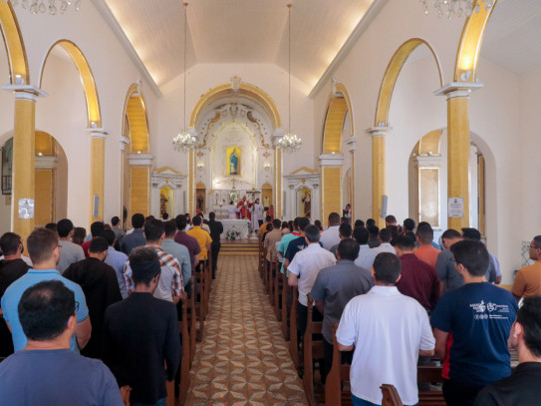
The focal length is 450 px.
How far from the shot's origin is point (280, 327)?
22.6 feet

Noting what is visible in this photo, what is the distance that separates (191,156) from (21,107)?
11833 millimetres

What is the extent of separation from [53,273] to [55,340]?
3.75ft

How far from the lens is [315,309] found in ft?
15.6

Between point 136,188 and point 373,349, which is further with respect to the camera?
point 136,188

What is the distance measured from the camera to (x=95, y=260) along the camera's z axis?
12.3ft

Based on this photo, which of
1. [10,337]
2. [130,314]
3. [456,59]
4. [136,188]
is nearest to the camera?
[130,314]

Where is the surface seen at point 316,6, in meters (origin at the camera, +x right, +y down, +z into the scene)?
(1.21, -5.31, 12.25)

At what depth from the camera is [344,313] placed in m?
2.78

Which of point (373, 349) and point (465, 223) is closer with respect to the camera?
point (373, 349)

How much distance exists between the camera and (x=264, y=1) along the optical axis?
1312 cm

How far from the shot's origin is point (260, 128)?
70.8 feet

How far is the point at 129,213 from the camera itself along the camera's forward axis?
652 inches

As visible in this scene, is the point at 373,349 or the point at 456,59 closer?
the point at 373,349

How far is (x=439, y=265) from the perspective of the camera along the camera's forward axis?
4.61 m

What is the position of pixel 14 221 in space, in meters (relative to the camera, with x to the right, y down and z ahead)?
(-3.89, 0.29, 6.49)

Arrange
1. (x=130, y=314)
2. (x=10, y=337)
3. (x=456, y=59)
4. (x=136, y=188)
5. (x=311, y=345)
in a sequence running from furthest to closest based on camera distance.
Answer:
(x=136, y=188) > (x=456, y=59) > (x=311, y=345) > (x=10, y=337) > (x=130, y=314)

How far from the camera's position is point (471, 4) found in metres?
5.36

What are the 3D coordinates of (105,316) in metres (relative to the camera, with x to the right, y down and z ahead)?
(-0.93, 0.64, 2.46)

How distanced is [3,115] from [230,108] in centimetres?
1266

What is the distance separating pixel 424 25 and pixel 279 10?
21.8ft

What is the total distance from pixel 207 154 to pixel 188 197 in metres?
3.79

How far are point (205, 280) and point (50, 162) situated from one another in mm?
8485
